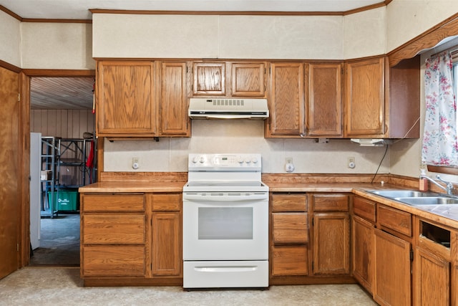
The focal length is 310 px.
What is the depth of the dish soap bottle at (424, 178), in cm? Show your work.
Edge pixels: (423, 168), (423, 191)
Physical size ≈ 19.1 cm
Size in pixels = 191 - 168 = 23 px
Depth = focal length * physical size / size in pixels = 310 * 19.1 / 23 = 257.4 cm
